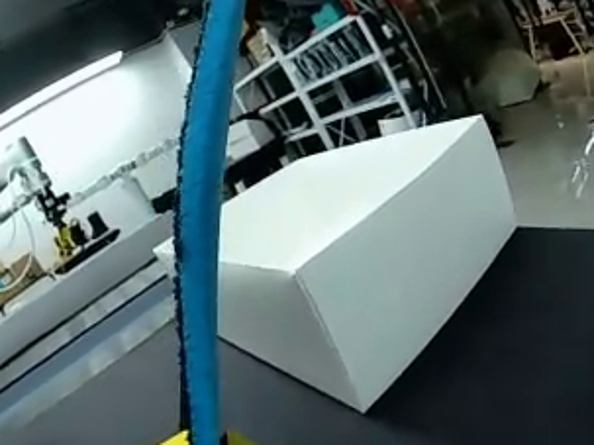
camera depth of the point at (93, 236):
3.5 m
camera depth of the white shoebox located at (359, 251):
0.3 m
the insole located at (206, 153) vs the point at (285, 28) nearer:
The insole located at (206, 153)
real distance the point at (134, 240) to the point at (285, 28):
2.6 m
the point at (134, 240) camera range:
1.9 m
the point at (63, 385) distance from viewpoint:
0.6 m
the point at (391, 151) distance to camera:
0.5 m
